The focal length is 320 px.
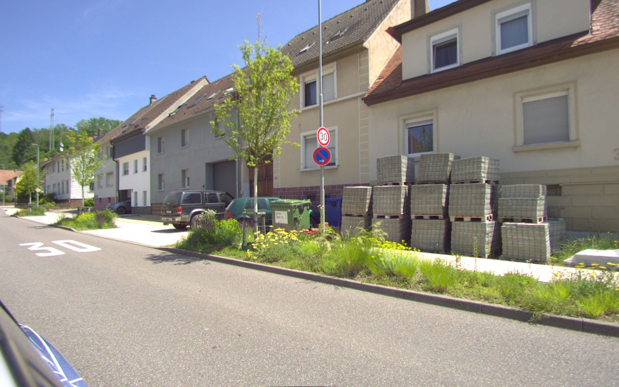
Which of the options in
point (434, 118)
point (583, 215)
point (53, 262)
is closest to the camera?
point (53, 262)

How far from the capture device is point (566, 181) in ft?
28.7

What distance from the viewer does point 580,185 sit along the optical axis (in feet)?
28.1

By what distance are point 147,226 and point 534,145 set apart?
18.2 m

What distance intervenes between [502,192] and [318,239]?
5.02 m

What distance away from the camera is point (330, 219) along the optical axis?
11.8 m

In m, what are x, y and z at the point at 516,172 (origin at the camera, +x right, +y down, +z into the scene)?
(6.28, -0.59, 9.53)

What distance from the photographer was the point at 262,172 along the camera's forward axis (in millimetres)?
17844

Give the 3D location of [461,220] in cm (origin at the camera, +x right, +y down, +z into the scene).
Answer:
(405, 70, 829)

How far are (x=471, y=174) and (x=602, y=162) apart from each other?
136 inches

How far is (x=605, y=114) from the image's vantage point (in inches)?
327

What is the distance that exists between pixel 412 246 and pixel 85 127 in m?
18.8

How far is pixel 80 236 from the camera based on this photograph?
1409cm

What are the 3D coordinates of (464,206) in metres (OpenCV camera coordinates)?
(3.80, 0.32, 7.65)

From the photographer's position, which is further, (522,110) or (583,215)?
(522,110)

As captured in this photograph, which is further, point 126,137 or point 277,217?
point 126,137

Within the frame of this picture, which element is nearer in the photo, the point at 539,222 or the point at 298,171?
the point at 539,222

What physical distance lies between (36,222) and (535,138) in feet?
95.5

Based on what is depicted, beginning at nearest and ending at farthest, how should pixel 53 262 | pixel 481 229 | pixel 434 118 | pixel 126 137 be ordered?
pixel 481 229 → pixel 53 262 → pixel 434 118 → pixel 126 137

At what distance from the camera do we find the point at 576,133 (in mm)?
8663

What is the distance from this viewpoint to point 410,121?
11905 mm

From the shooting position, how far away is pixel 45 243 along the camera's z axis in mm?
11816

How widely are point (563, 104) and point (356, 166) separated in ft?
22.3
